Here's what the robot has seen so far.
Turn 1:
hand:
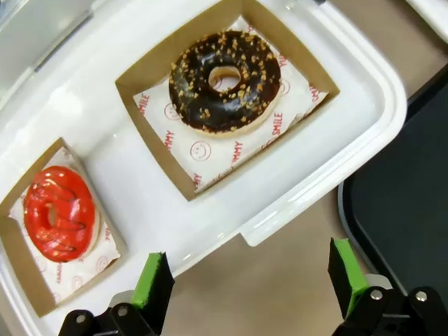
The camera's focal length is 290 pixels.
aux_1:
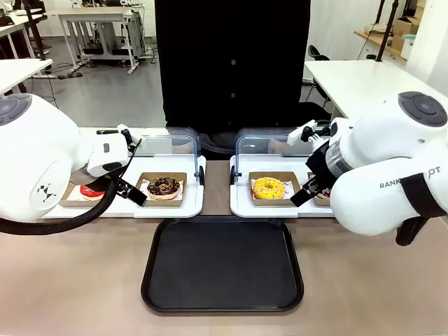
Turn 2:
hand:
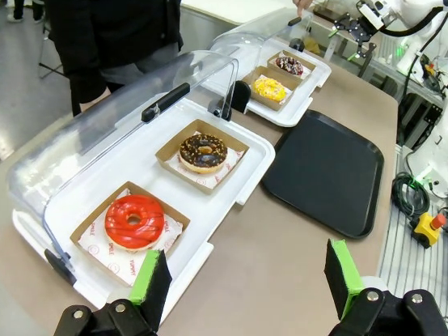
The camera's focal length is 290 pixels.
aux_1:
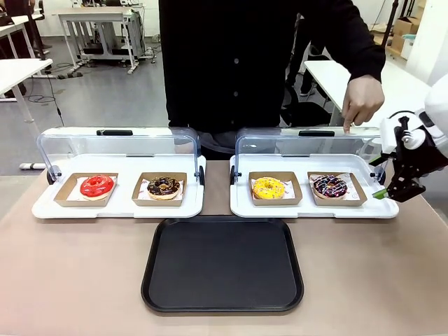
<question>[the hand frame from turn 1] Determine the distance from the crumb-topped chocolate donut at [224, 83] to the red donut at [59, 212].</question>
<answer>Straight line: 0.190 m.</answer>
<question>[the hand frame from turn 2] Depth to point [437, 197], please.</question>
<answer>It's 0.852 m away.</answer>
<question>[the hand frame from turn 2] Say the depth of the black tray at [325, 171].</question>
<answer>Looks like 0.643 m.</answer>
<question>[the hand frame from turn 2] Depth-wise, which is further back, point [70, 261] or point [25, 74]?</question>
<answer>Point [25, 74] is more distant.</answer>
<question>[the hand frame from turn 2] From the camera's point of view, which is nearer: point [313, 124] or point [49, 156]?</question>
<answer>Point [49, 156].</answer>
